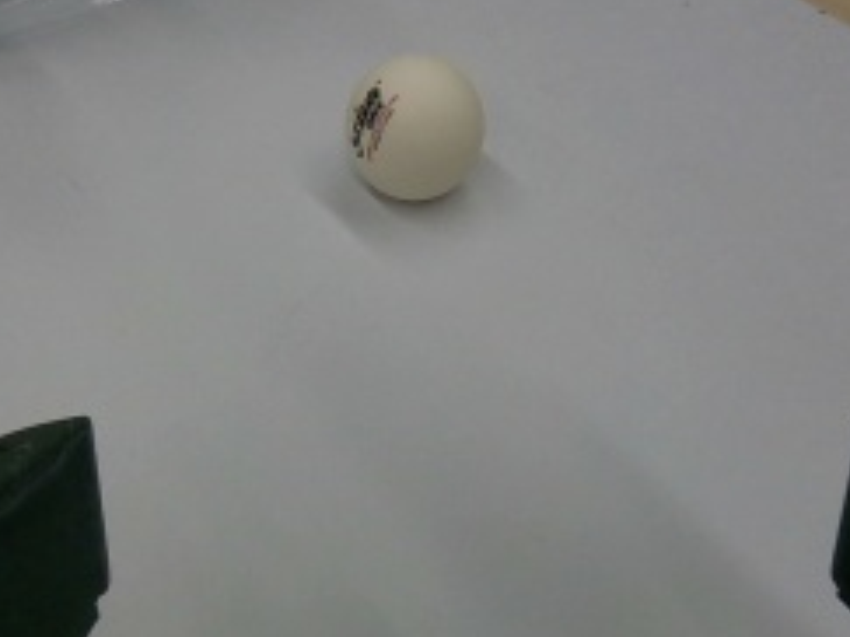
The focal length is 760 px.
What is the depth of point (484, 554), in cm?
16.8
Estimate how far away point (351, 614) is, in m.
0.158
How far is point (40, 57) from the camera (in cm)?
25.0
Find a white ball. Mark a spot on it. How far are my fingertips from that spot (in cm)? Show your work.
Where the fingertips would meet: pixel (464, 442), depth ≈ 11.2 cm
White ball: pixel (414, 127), depth ≈ 20.1 cm
Ahead = object depth − fingertip depth = 20.1 − 11.2 = 8.9 cm
Right of the fingertips ≈ -0.6 cm
Down from the fingertips ≈ -7.8 cm
Distance = √(ahead² + right² + down²) = √(8.9² + (-0.6)² + (-7.8)²) = 11.8 cm
